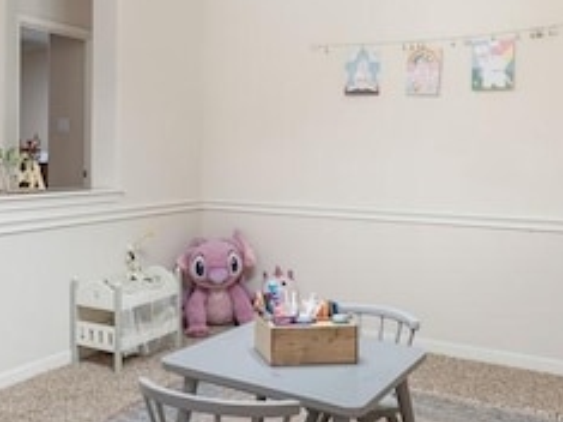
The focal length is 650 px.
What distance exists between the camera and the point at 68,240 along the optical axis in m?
3.40

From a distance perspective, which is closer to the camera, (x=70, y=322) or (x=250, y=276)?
(x=70, y=322)

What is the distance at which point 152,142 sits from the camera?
398 centimetres

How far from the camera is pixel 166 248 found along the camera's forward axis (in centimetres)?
418

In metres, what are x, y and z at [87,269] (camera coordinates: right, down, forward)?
(-1.11, 0.32, 3.55)

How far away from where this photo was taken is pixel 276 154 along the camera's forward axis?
4240mm

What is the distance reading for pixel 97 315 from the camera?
3502 millimetres

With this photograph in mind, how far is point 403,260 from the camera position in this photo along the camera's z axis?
3923mm

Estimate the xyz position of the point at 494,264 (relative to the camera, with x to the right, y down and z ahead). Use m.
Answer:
(1.10, 0.26, 3.72)

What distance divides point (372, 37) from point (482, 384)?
1.96 m

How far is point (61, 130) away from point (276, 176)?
2.67 m

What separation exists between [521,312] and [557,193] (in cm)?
66

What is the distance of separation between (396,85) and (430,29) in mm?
352

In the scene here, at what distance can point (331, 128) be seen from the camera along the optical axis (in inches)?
159

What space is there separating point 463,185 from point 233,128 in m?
1.50

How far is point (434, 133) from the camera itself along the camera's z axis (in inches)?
149

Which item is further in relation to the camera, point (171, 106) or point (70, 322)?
point (171, 106)

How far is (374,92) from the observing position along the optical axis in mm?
3886

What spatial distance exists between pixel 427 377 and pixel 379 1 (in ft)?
6.85

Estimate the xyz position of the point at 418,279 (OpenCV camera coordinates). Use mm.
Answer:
(740, 366, 3898)
